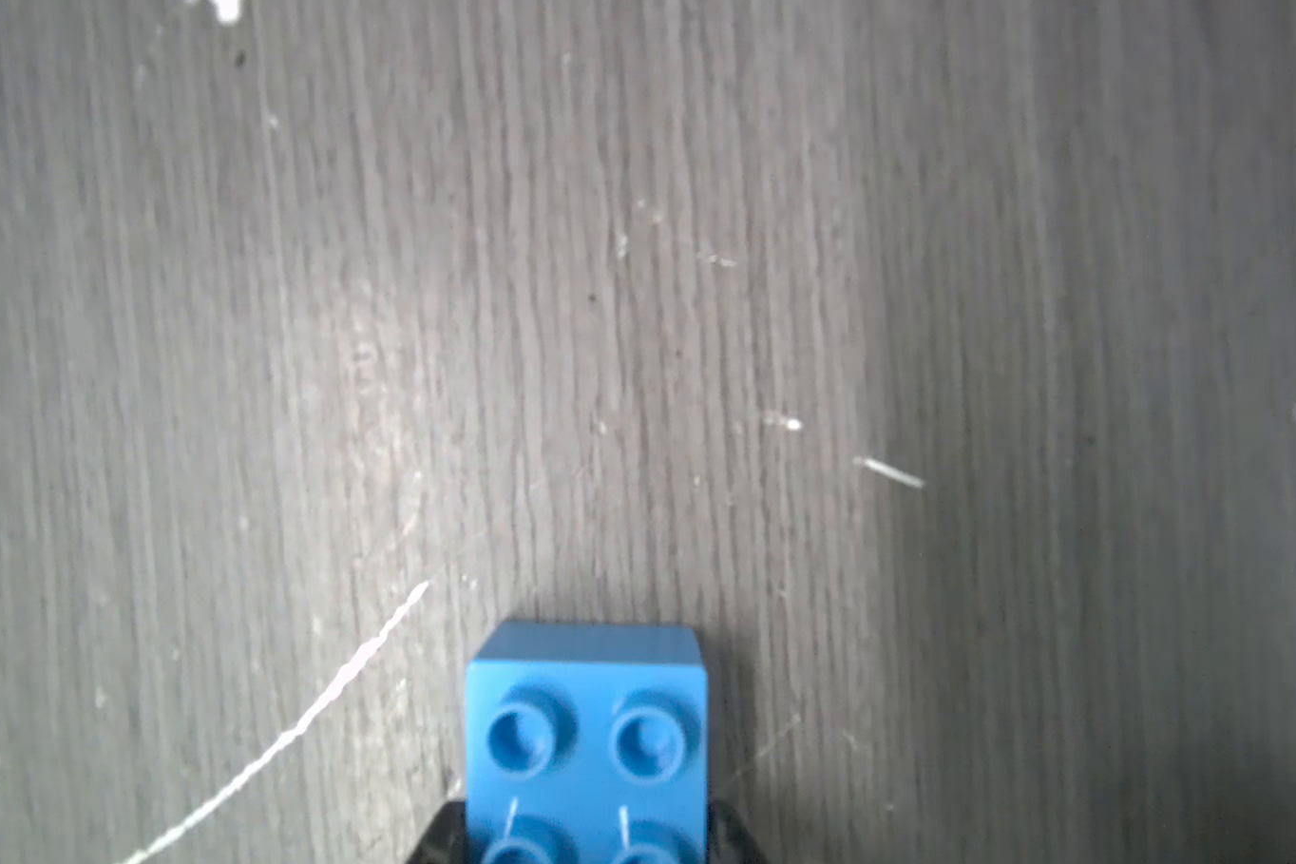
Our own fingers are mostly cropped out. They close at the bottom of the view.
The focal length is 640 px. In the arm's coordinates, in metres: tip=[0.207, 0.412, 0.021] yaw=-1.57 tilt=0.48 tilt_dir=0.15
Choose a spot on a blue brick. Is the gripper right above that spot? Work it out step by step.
Blue brick: pixel (584, 697)
Spot straight below the gripper: (603, 831)
Offset right in the picture ≈ -0.002 m
Offset up in the picture ≈ 0.022 m
Picture right, in the arm's axes = (cos(yaw), sin(yaw)) = (cos(-1.57), sin(-1.57)) = (0.001, -1.000)
Picture up, in the arm's axes = (-sin(yaw), cos(yaw)) = (1.000, 0.001)
Move = offset right × picture right + offset up × picture up = -0.002 × (0.001, -1.000) + 0.022 × (1.000, 0.001) = (0.022, 0.002) m
Goal = tip + move = (0.207, 0.412) + (0.022, 0.002) = (0.229, 0.414) m
Distance to move = √(0.022² + 0.002²) = 0.022 m
Lined up (within 0.02 m)? 0.022 ≥ 0.02, so no
